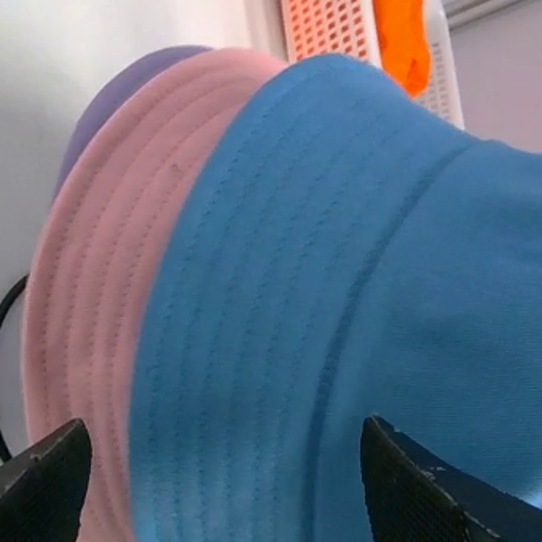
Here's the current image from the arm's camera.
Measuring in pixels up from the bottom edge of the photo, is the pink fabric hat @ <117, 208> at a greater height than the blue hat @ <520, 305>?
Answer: Yes.
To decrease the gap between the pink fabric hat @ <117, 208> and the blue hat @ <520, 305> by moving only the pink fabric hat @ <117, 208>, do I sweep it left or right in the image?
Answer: Right.
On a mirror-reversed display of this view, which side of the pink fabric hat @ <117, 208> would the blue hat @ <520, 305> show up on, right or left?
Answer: Left.
